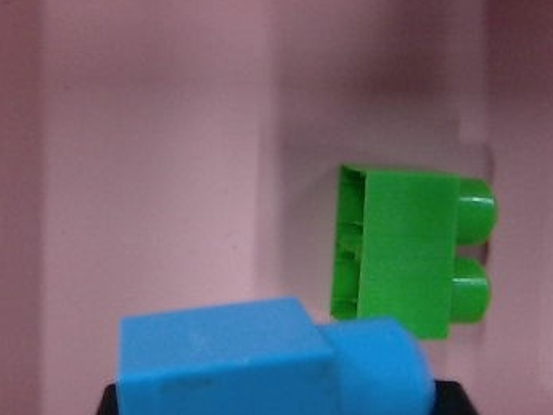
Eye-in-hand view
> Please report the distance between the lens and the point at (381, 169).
The depth is 28.4 centimeters.
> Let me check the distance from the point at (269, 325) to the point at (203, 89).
Close to 16.9 centimeters.
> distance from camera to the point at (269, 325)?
Roughly 14.4 centimeters.
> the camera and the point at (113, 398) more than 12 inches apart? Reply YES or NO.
NO
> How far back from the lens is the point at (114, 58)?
It's about 28.7 centimeters away.
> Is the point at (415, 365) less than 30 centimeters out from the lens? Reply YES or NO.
YES
